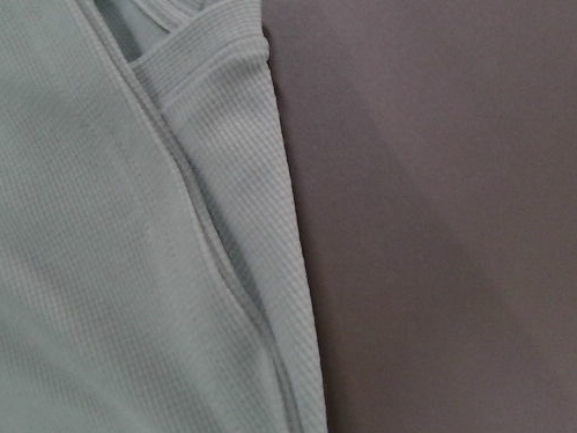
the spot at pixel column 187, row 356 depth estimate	180mm.
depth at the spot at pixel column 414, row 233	187mm.
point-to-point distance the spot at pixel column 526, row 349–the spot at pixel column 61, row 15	206mm.
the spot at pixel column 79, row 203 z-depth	199mm.
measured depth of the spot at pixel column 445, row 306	186mm.
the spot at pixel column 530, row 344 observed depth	183mm.
